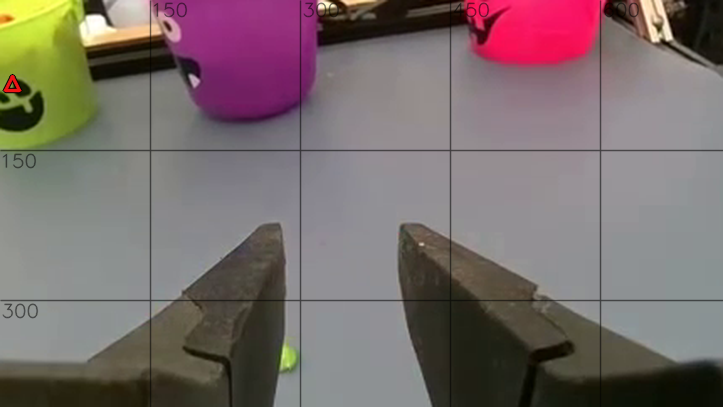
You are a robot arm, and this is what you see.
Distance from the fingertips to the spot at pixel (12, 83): 17.3 inches.
